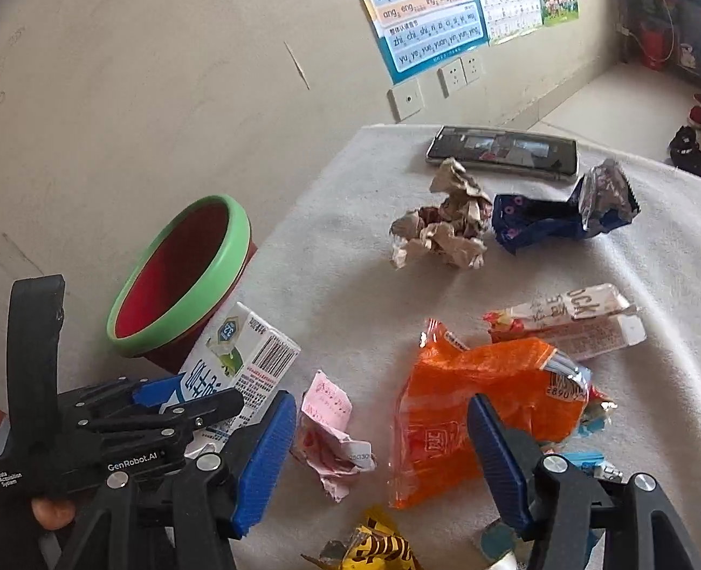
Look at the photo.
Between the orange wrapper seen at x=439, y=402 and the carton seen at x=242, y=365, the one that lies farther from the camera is the carton.
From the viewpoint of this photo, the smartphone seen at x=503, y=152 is 298mm away.
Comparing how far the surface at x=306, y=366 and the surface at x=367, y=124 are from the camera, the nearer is the surface at x=306, y=366.
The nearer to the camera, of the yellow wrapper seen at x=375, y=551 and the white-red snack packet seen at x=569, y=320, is the yellow wrapper.
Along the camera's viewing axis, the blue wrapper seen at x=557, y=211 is 209mm out.
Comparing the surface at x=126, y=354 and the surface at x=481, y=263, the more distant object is the surface at x=126, y=354.
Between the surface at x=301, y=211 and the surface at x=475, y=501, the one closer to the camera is the surface at x=475, y=501.
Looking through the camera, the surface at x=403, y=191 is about 325mm away.
